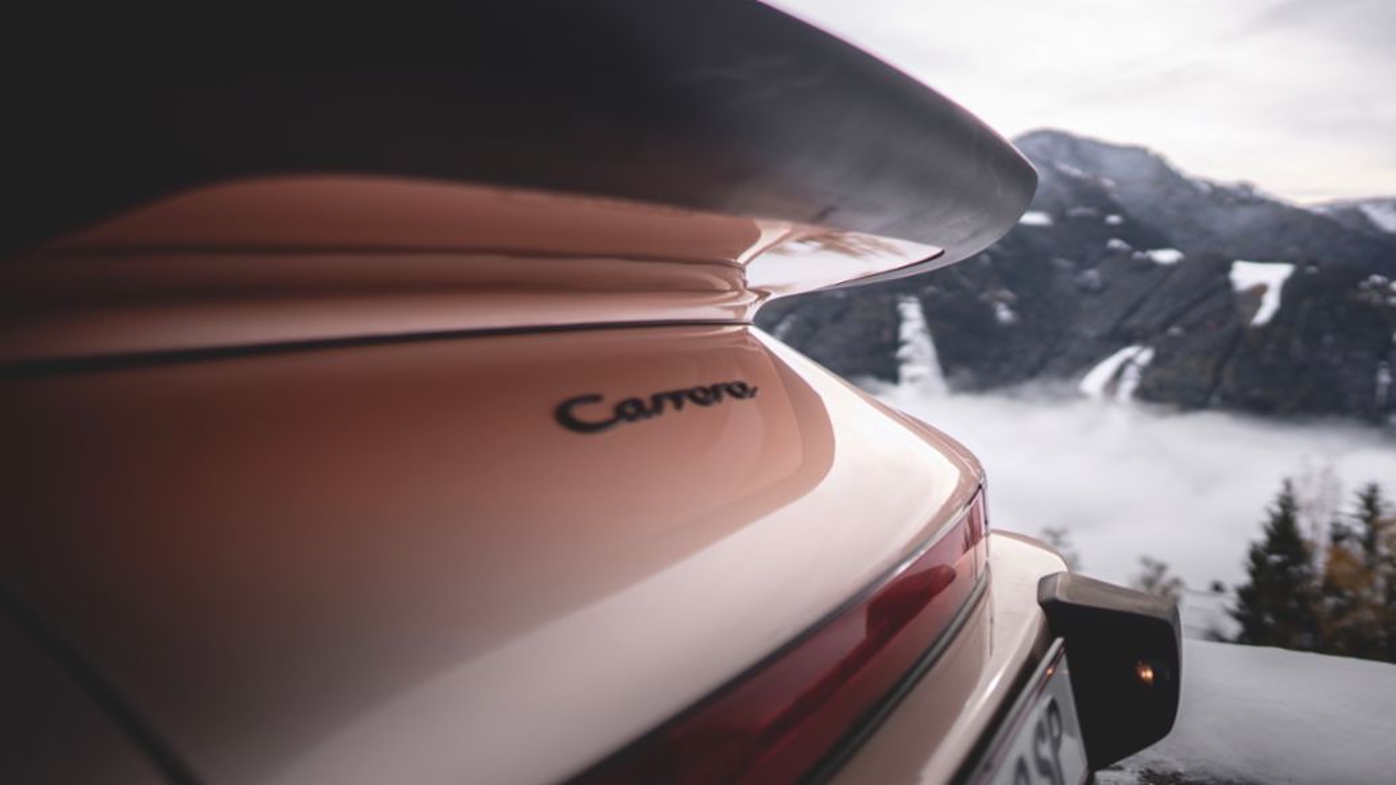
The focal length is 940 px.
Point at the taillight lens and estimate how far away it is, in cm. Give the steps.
Pixel: (813, 676)
Edges: (586, 782), (982, 559)
Span in pixels = sqrt((982 - 586)**2 + (782 - 559)**2) = 454 px
Physical span ~ 31.6 cm
Distance from the camera = focal length * physical span / span in pixels = 940 * 31.6 / 454 = 65.4 cm
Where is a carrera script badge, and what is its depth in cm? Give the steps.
Pixel: (644, 406)
Edges: (555, 417), (755, 389)
Span in pixels = sqrt((755 - 555)**2 + (417 - 389)**2) = 202 px
Physical span ~ 14.3 cm
Distance from the camera = focal length * physical span / span in pixels = 940 * 14.3 / 202 = 66.5 cm
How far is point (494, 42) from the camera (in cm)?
61.2
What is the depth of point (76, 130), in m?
0.599
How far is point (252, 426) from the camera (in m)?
0.630
